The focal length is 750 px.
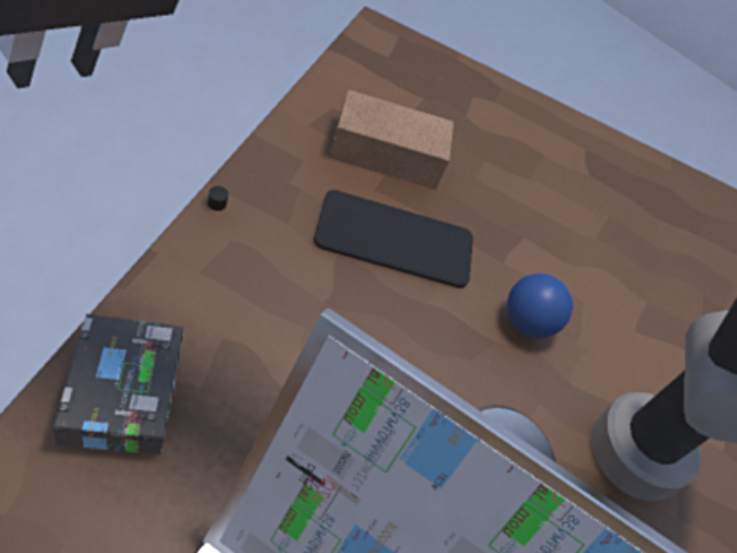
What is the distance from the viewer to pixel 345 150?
720 mm

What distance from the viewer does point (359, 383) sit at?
15.21 inches

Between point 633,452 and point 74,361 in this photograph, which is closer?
point 74,361

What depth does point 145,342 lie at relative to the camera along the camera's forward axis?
53.8 centimetres

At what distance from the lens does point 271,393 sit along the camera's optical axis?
1.873ft

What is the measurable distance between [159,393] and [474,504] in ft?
0.785

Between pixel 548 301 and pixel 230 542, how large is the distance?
1.025 feet

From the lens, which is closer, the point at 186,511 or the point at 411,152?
the point at 186,511

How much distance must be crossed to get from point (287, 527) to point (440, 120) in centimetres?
43.7

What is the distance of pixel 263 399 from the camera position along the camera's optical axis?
0.566 m

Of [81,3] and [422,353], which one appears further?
[422,353]

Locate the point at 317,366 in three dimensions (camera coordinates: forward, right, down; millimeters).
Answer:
(394, -26, 46)

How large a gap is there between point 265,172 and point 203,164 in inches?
50.57

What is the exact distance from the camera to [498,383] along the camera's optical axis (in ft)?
2.056

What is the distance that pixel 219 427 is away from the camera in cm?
54.5

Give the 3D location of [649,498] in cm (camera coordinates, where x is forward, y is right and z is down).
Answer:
(58.8, 22.0, 17.4)

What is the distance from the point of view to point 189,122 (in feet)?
6.574
